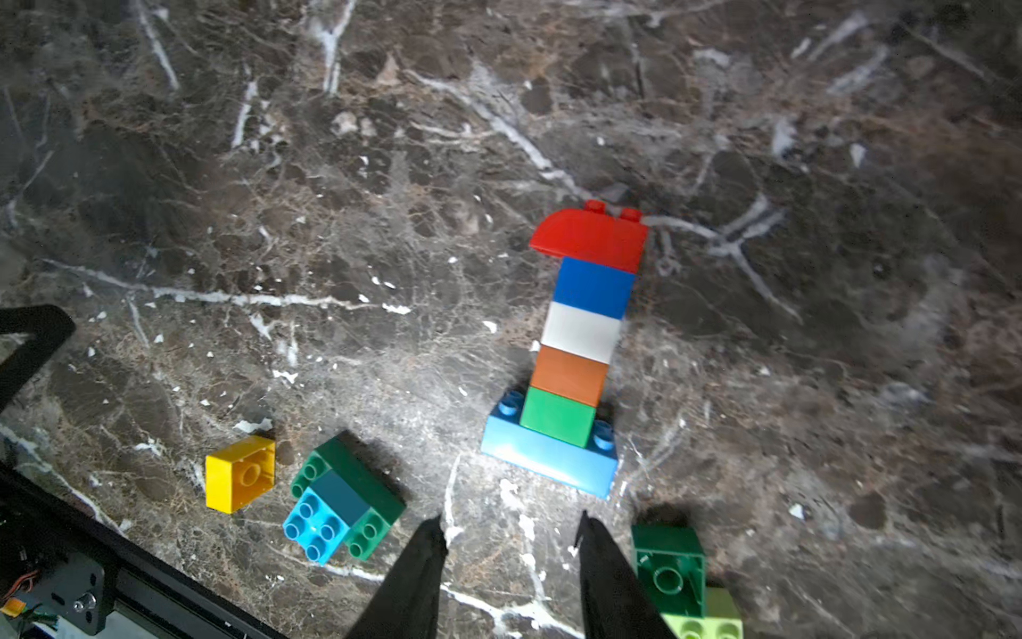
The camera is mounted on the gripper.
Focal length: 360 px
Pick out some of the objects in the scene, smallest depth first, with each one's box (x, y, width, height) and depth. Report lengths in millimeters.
red toy brick: [530, 200, 118, 73]; 154 mm
blue toy brick: [553, 257, 83, 63]; 156 mm
white toy brick: [541, 302, 81, 62]; 159 mm
orange toy brick: [530, 346, 78, 61]; 163 mm
green toy brick: [520, 387, 76, 60]; 166 mm
blue toy brick: [481, 391, 137, 107]; 166 mm
lime green toy brick: [632, 525, 74, 93]; 178 mm
light blue toy brick: [283, 471, 86, 93]; 195 mm
blue toy brick: [283, 488, 67, 76]; 196 mm
lime green toy brick: [291, 438, 115, 122]; 208 mm
yellow toy brick: [206, 435, 69, 79]; 221 mm

